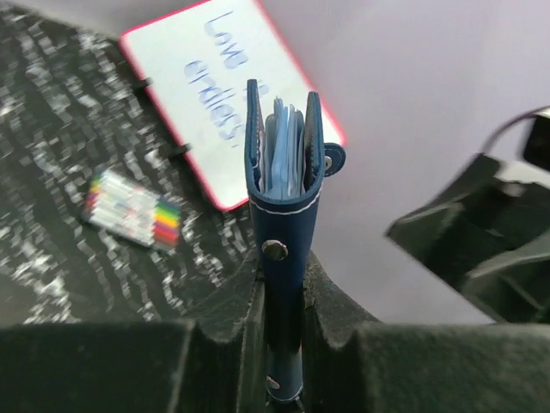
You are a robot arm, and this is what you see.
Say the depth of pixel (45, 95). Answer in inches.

around 22.3 inches

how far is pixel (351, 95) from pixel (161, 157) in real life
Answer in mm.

around 398 millimetres

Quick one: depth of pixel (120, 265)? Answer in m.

around 0.517 metres

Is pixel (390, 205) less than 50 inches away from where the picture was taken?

yes

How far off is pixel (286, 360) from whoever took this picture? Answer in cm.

around 12.2 centimetres

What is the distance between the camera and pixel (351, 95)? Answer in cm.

around 76.2 centimetres

